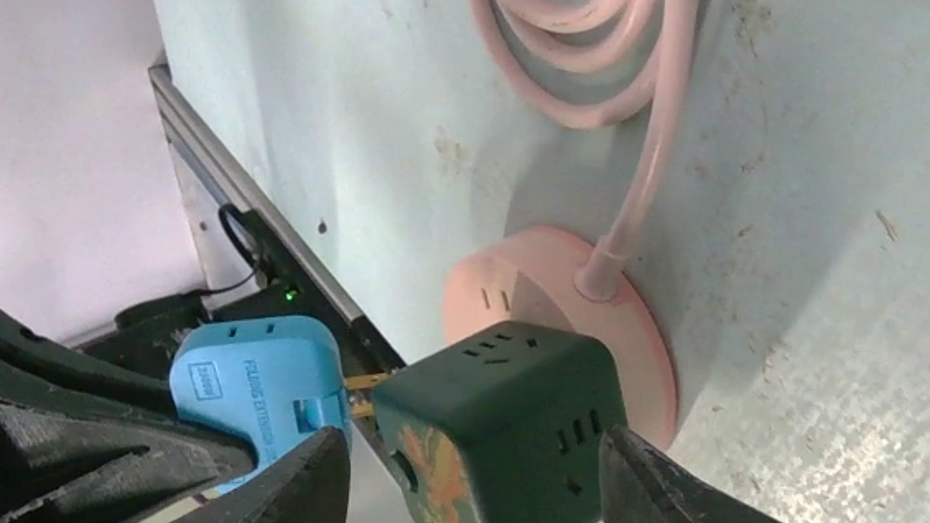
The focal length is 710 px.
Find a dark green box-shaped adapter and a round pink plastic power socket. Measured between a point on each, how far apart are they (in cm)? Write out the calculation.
Dark green box-shaped adapter: pixel (501, 410), depth ≈ 18.7 cm
Round pink plastic power socket: pixel (511, 283), depth ≈ 23.9 cm
Offset across the image ≈ 3.9 cm
Depth offset = 23.9 - 18.7 = 5.2 cm
Straight-line distance = √(offset across the image² + depth offset²) = √(3.9² + 5.2²) = 6.5 cm
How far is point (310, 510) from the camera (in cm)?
11.7
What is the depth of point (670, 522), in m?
0.092
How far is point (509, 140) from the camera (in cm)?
25.5
